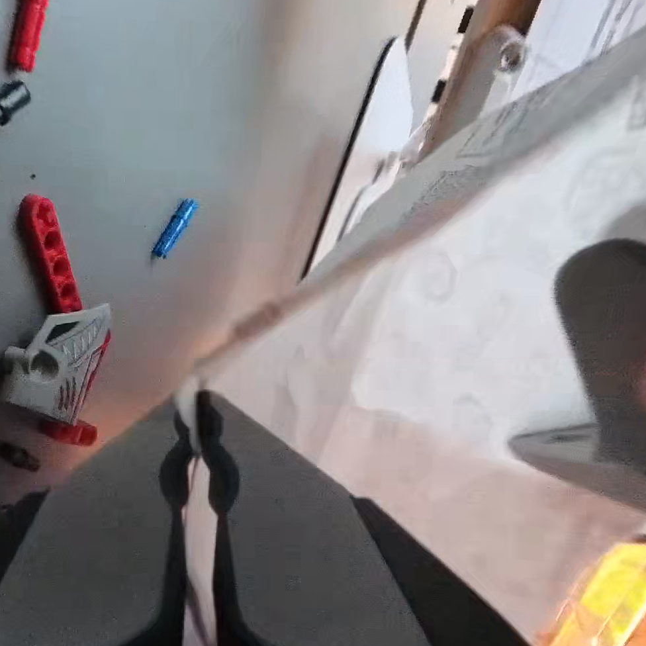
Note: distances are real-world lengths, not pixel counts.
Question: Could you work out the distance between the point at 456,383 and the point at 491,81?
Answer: 7.3 inches

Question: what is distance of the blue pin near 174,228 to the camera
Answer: 7.5 inches

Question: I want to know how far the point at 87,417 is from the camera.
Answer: 6.8 inches

